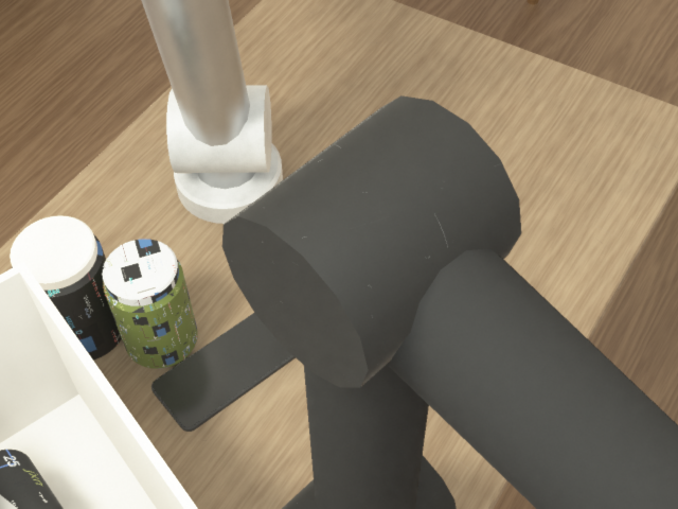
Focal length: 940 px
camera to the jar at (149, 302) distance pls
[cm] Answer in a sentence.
Along the camera's viewing axis, the jar at (149, 302) is 89.5cm out.

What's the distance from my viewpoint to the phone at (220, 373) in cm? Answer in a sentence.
The phone at (220, 373) appears at a camera distance of 97.7cm.

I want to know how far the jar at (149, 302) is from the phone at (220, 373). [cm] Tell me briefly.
Straight-line distance, the jar at (149, 302) to the phone at (220, 373): 12.7cm.

